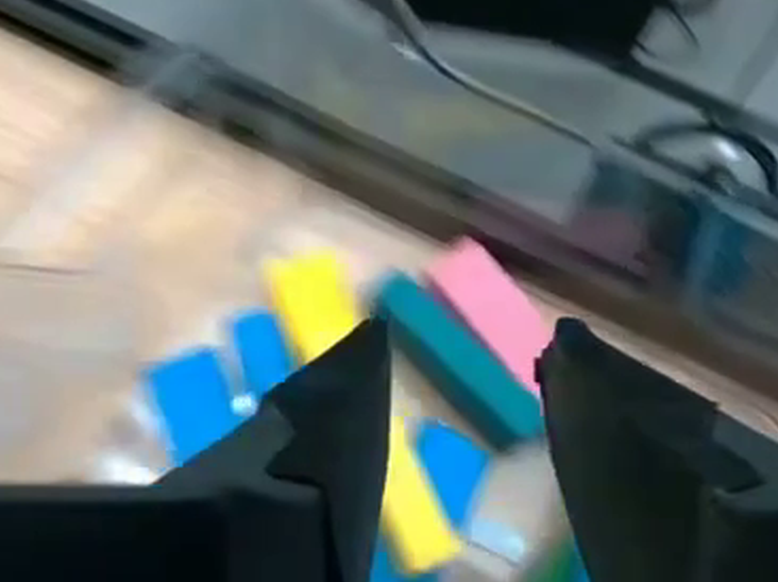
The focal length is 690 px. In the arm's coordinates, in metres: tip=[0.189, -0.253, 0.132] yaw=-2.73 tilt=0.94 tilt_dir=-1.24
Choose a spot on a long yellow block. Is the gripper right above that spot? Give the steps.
Long yellow block: pixel (307, 277)
Spot straight below the gripper: (405, 494)
Error right in the picture ≈ -0.035 m
Error up in the picture ≈ 0.075 m
Picture right, in the arm's axes = (cos(yaw), sin(yaw)) = (cos(-2.73), sin(-2.73)) = (-0.916, -0.400)
Picture up, in the arm's axes = (-sin(yaw), cos(yaw)) = (0.400, -0.916)
Move = error right · picture right + error up · picture up = -0.035 · (-0.916, -0.400) + 0.075 · (0.400, -0.916) = (0.062, -0.055) m
Target = tip + move = (0.189, -0.253) + (0.062, -0.055) = (0.251, -0.308) m
Distance to move = √(0.062² + (-0.055)²) = 0.083 m
Lined up (within 0.02 m)? 0.083 ≥ 0.02, so no
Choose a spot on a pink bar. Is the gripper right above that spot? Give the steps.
Pink bar: pixel (468, 277)
Spot straight below the gripper: (405, 494)
Error right in the picture ≈ 0.024 m
Error up in the picture ≈ 0.080 m
Picture right, in the arm's axes = (cos(yaw), sin(yaw)) = (cos(-2.73), sin(-2.73)) = (-0.916, -0.400)
Picture up, in the arm's axes = (-sin(yaw), cos(yaw)) = (0.400, -0.916)
Move = error right · picture right + error up · picture up = 0.024 · (-0.916, -0.400) + 0.080 · (0.400, -0.916) = (0.010, -0.083) m
Target = tip + move = (0.189, -0.253) + (0.010, -0.083) = (0.199, -0.336) m
Distance to move = √(0.010² + (-0.083)²) = 0.084 m
Lined up (within 0.02 m)? 0.084 ≥ 0.02, so no
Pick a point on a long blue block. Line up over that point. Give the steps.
Long blue block: pixel (453, 461)
Spot straight below the gripper: (405, 494)
Error right in the picture ≈ 0.016 m
Error up in the picture ≈ 0.012 m
Picture right, in the arm's axes = (cos(yaw), sin(yaw)) = (cos(-2.73), sin(-2.73)) = (-0.916, -0.400)
Picture up, in the arm's axes = (-sin(yaw), cos(yaw)) = (0.400, -0.916)
Move = error right · picture right + error up · picture up = 0.016 · (-0.916, -0.400) + 0.012 · (0.400, -0.916) = (-0.010, -0.017) m
Target = tip + move = (0.189, -0.253) + (-0.010, -0.017) = (0.179, -0.270) m
Distance to move = √((-0.010)² + (-0.017)²) = 0.01972 m
Lined up to begin with (within 0.02 m)? 0.01972 < 0.02, so yes
